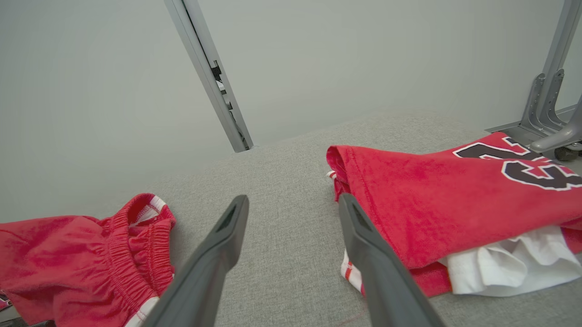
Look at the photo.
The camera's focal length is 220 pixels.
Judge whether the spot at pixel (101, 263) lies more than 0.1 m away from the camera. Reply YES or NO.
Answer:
YES.
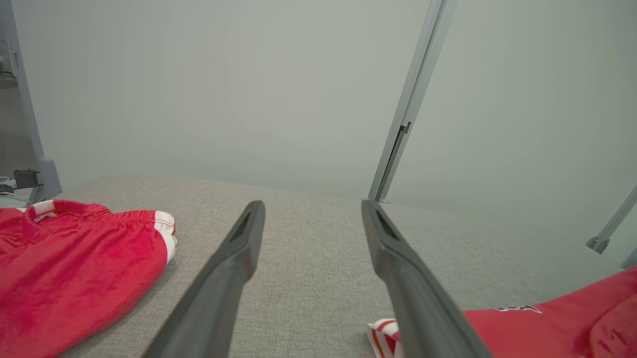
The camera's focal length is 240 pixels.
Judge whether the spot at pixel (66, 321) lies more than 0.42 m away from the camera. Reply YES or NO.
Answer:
NO.
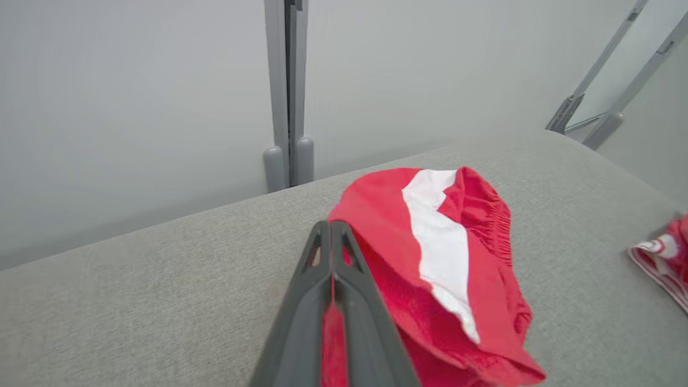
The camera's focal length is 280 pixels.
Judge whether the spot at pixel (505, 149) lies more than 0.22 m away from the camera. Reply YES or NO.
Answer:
YES.
